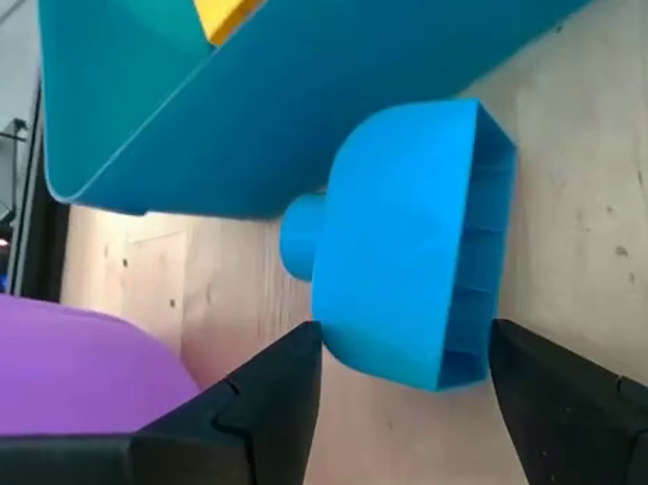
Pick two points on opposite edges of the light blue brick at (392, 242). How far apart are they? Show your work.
Real size ~ 6.1 cm
Endpoints: (375, 375), (412, 103)
Size in the image = sqrt((412 - 375)**2 + (375 - 103)**2) = 275 px
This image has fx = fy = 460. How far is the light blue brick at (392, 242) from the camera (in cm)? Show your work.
Depth = focal length * real size / size in the image = 460 * 6.1 / 275 = 10.2 cm
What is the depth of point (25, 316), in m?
0.13
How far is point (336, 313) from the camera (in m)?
0.10
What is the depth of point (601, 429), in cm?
6.3
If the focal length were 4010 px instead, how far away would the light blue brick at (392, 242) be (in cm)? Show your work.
Depth = focal length * real size / size in the image = 4010 * 6.1 / 275 = 88.9 cm
